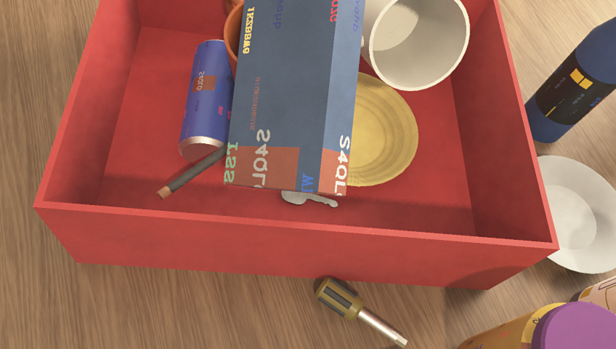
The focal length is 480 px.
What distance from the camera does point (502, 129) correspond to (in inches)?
19.08

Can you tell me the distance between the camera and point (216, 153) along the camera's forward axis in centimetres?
46.0

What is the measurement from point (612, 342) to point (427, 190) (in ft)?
0.786

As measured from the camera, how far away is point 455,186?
21.40 inches

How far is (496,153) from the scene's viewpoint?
0.491 meters

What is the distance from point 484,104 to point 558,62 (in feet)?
0.761

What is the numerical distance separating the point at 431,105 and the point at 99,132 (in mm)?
380

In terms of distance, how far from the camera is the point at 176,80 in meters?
0.551

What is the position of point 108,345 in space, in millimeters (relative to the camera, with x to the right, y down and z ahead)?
(-170, 146, 411)

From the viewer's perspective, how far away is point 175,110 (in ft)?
1.743

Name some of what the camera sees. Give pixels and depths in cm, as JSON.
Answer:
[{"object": "screwdriver", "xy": [353, 307], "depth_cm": 43.7}, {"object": "pen", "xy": [192, 172], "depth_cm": 44.9}, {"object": "plate", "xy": [580, 214], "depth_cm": 55.2}, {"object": "key", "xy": [304, 197], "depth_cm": 50.2}]

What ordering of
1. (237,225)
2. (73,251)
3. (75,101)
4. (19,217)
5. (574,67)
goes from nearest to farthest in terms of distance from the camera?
(237,225) < (75,101) < (73,251) < (19,217) < (574,67)

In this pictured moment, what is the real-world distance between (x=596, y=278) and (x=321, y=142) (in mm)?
377

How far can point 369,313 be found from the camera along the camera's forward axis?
444 millimetres

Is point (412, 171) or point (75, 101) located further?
point (412, 171)

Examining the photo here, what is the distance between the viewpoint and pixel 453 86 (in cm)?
61.1

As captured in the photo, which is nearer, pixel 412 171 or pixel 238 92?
pixel 238 92

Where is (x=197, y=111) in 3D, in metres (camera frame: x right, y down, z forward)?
(-0.109, -0.062, 0.475)
